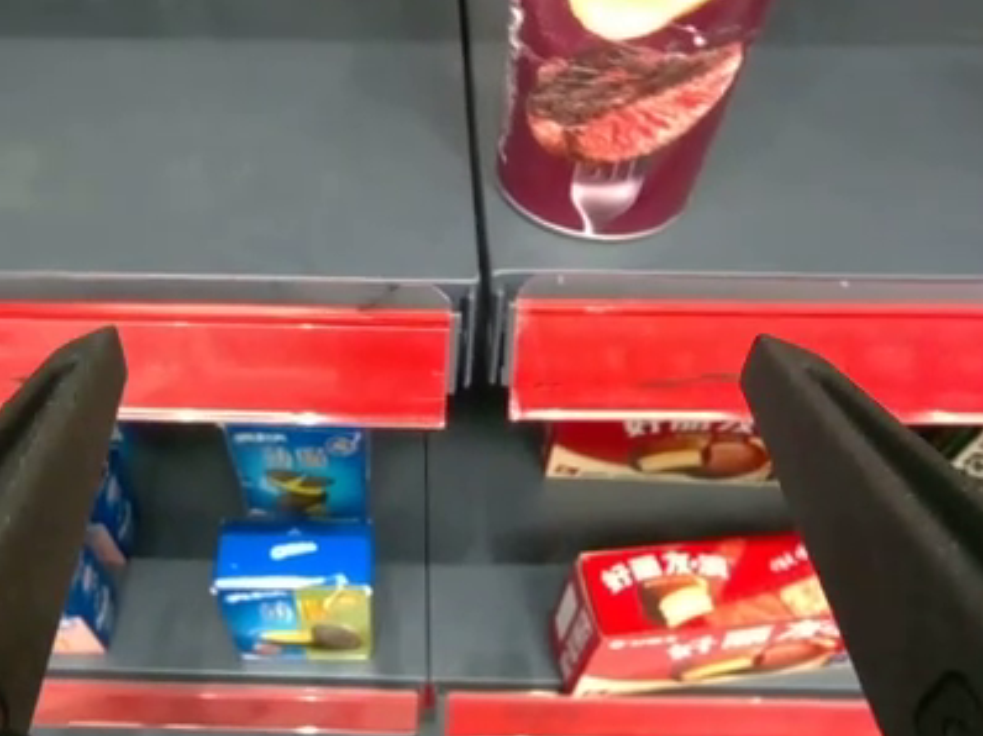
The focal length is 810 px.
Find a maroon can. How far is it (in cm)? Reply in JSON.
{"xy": [635, 8], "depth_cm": 20.3}
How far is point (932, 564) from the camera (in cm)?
8.1
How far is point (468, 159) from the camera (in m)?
0.281
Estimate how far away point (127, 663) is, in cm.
57.5
